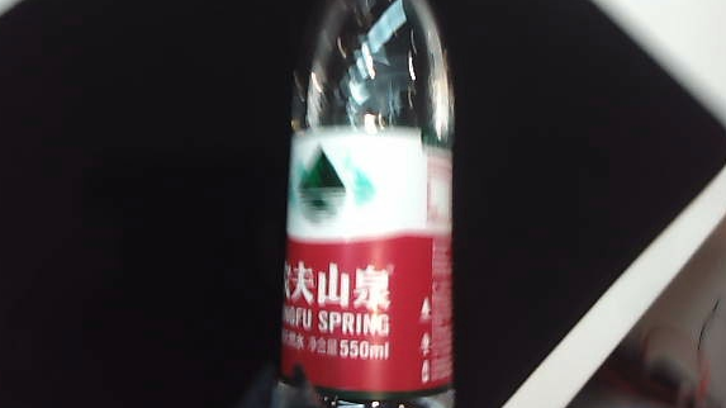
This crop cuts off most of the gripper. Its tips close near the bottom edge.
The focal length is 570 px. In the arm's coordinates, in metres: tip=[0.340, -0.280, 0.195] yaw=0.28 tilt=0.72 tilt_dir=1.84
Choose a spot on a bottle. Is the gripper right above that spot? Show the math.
Bottle: at (363, 233)
Going straight down, the gripper lands at: (302, 332)
Error right in the picture ≈ 0.020 m
Error up in the picture ≈ 0.034 m
Picture right, in the arm's axes = (cos(yaw), sin(yaw)) = (cos(0.28), sin(0.28)) = (0.961, 0.276)
Picture up, in the arm's axes = (-sin(yaw), cos(yaw)) = (-0.276, 0.961)
Move = error right · picture right + error up · picture up = 0.020 · (0.961, 0.276) + 0.034 · (-0.276, 0.961) = (0.010, 0.038) m
Target = tip + move = (0.340, -0.280) + (0.010, 0.038) = (0.350, -0.242) m
Distance to move = √(0.010² + 0.038²) = 0.039 m
Lined up (within 0.02 m)? 0.039 ≥ 0.02, so no
